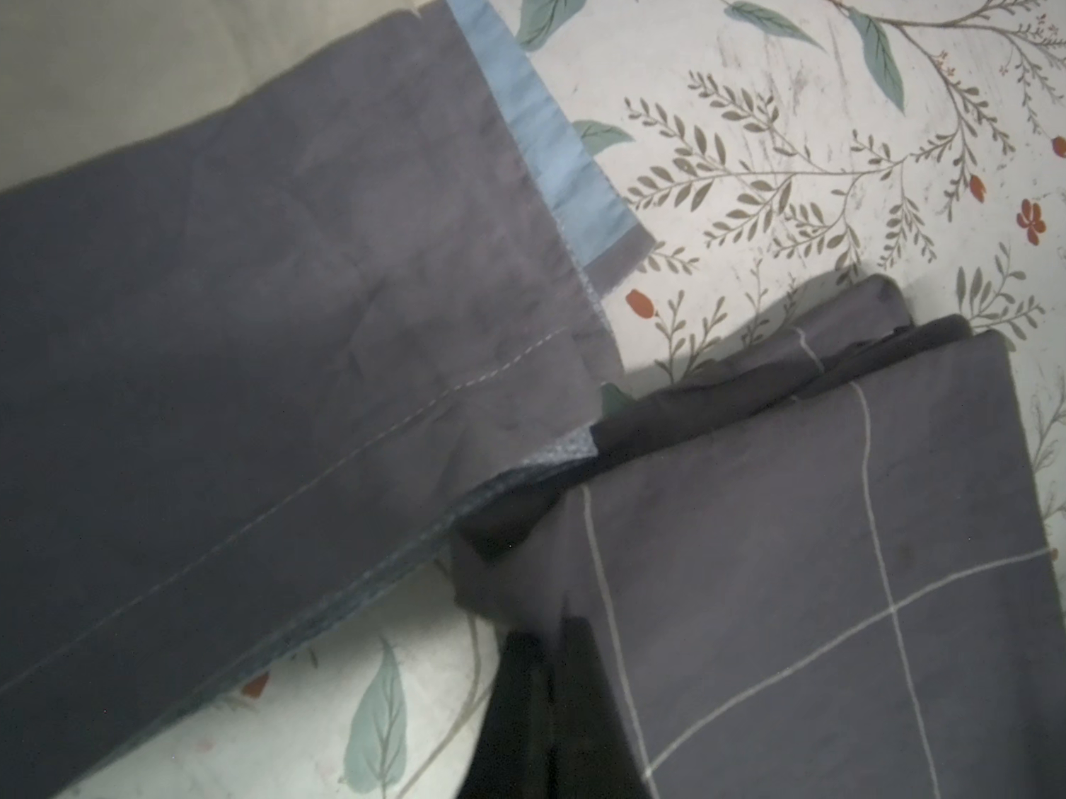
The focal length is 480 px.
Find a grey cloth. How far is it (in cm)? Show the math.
Position in the image: (211, 355)
Endpoints: (67, 171), (275, 651)
Span in pixels = √((275 − 67)² + (651 − 171)²) = 523 px
Physical span ≈ 9.4 cm
Depth = focal length × physical span ÷ span in pixels = 480 × 9.4 ÷ 523 = 8.6 cm
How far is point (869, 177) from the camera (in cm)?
16.8
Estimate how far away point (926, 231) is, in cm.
17.3
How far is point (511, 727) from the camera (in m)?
0.066
